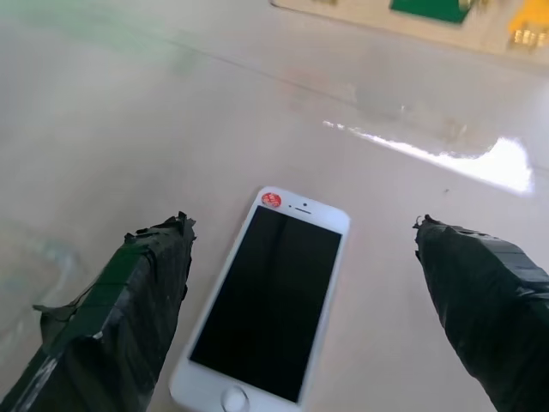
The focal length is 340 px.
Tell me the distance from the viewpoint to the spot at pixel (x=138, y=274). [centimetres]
about 7 centimetres

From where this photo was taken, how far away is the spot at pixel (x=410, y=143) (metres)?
about 0.23 metres

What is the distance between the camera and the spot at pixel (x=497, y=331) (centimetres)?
about 7 centimetres

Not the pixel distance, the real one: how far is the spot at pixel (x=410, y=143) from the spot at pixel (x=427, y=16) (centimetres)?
about 13 centimetres

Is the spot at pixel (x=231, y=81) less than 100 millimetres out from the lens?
nope

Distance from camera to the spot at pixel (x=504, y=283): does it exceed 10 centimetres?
nope

